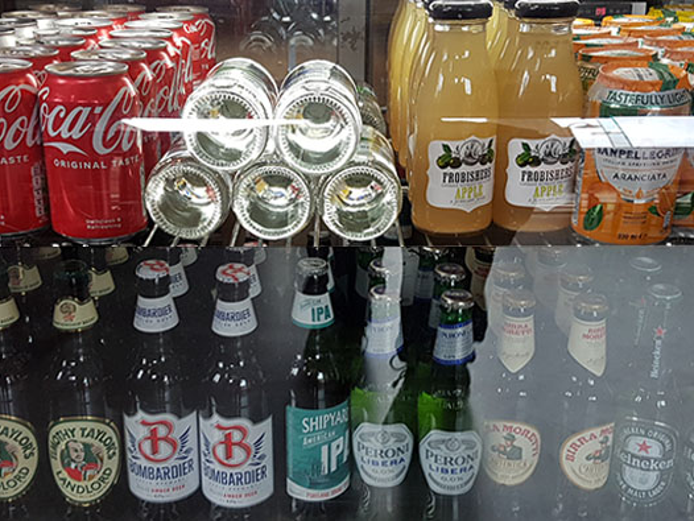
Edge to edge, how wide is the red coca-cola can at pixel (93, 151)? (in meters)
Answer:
0.062 meters.
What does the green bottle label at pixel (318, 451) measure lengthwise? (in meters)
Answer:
0.075 meters.
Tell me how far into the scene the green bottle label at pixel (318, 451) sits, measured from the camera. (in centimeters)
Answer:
90.1 centimeters.
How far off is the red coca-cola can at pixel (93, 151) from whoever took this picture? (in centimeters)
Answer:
72.5 centimeters.
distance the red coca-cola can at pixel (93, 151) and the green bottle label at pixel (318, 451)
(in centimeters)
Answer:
32.2 centimeters.
